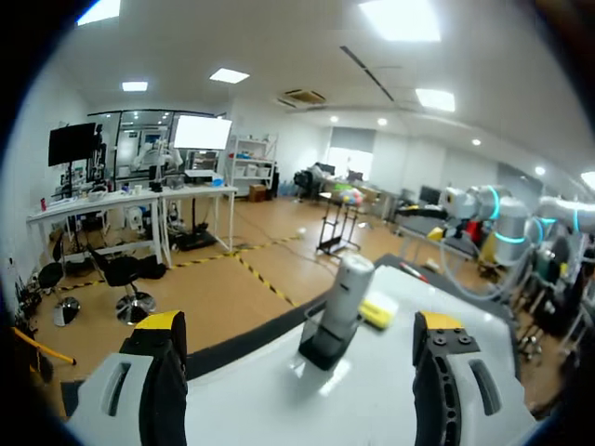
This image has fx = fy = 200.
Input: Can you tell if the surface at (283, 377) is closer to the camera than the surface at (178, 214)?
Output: Yes.
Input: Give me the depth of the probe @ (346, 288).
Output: About 24.5 cm.
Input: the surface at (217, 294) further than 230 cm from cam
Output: No.
